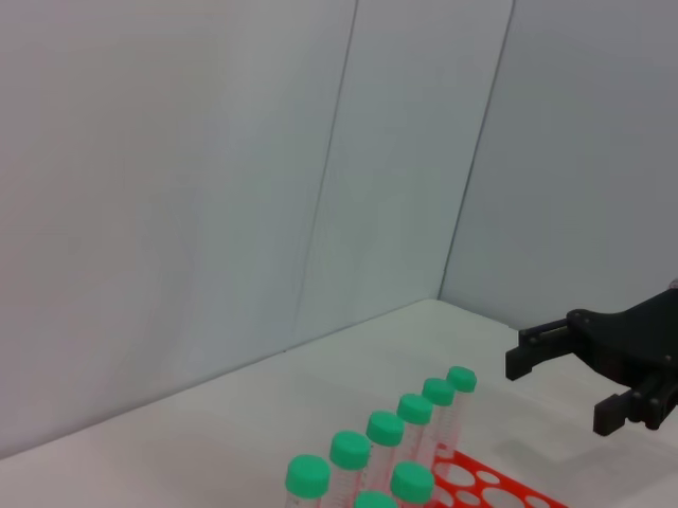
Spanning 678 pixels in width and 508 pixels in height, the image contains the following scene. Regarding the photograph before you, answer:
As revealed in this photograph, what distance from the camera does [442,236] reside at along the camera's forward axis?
3.163 ft

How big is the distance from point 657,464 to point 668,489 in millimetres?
46

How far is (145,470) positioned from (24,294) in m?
0.150

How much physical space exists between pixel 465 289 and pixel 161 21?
2.224ft

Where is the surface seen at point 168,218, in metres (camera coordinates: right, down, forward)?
(-0.126, -0.030, 0.502)

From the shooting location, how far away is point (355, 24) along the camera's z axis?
62.2 cm

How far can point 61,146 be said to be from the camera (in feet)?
1.343

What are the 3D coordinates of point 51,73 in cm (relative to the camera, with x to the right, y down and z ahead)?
(-16.7, -10.9, 38.8)

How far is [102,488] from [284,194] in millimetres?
300

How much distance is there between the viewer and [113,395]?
1.685ft

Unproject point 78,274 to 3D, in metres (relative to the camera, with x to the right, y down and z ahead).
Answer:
(-0.175, 0.012, 0.450)

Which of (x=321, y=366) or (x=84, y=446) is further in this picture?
(x=321, y=366)

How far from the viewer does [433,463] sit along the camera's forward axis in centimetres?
43.7

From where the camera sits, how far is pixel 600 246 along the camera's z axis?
0.885 m

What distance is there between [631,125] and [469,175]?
0.226 metres

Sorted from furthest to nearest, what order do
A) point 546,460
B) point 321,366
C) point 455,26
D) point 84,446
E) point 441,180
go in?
1. point 441,180
2. point 455,26
3. point 321,366
4. point 546,460
5. point 84,446

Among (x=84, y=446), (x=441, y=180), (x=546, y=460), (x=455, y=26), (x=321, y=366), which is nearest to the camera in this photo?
(x=84, y=446)

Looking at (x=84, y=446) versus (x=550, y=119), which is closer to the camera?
(x=84, y=446)

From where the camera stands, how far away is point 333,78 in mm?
619

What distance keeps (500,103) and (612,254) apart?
263mm

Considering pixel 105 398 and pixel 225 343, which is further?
pixel 225 343

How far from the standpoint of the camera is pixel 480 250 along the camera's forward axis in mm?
977

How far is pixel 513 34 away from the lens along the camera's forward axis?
90.9 centimetres
